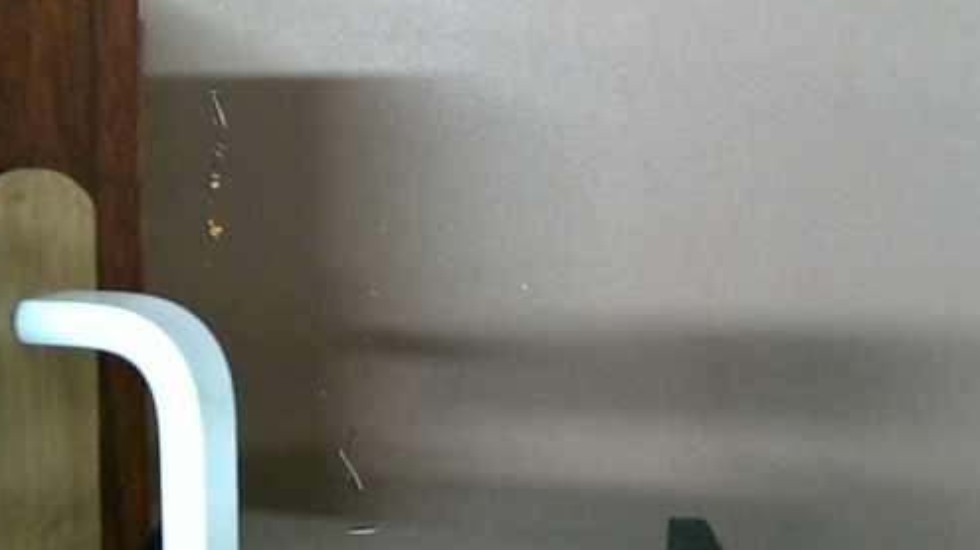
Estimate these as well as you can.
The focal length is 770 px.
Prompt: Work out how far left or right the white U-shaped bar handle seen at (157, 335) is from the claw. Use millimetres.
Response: left 42mm

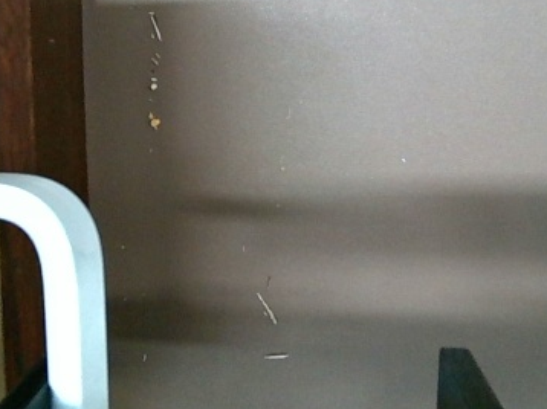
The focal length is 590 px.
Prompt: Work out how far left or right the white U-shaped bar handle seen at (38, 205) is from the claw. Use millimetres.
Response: left 44mm

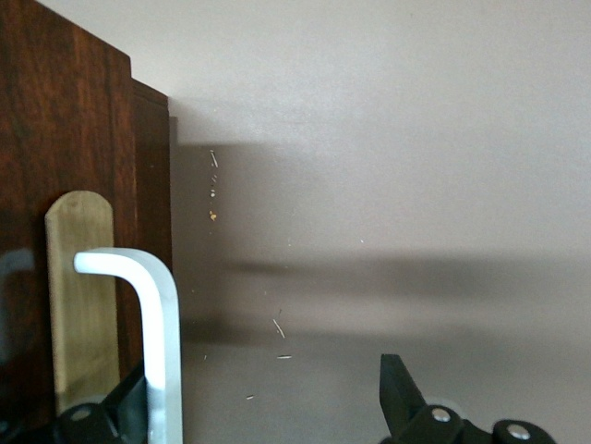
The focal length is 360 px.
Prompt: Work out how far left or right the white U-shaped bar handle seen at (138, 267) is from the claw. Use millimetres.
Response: left 44mm

